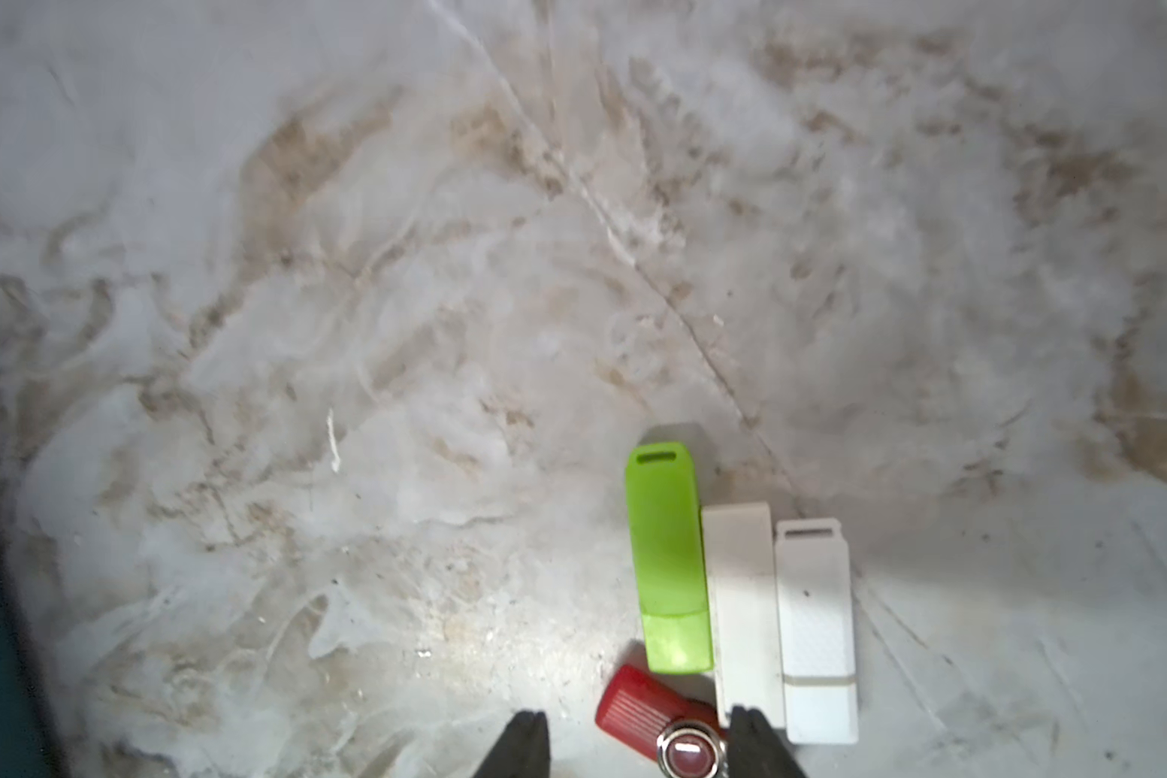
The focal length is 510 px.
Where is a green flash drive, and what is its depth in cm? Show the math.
Position in the image: (667, 555)
Opposite edges: (657, 442), (681, 673)
Size in pixels = √((681 − 657)² + (673 − 442)²) = 232 px
Real size ≈ 5.8 cm
Distance from the camera = focal length × real size / size in pixels = 510 × 5.8 / 232 = 12.8 cm
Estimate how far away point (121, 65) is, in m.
0.153
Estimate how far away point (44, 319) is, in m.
0.168
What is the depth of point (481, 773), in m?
0.077
